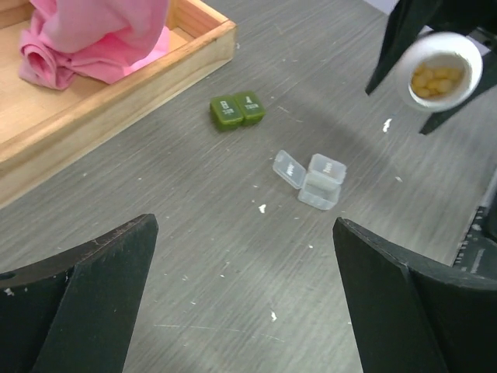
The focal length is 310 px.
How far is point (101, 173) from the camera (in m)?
0.308
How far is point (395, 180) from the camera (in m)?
0.376
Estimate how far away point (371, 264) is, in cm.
10.5
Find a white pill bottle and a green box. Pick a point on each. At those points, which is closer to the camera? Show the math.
White pill bottle: at (437, 52), depth ≈ 18.4 cm
Green box: at (251, 106), depth ≈ 36.1 cm
Compare the depths: 18.4 < 36.1
Closer to the camera: white pill bottle
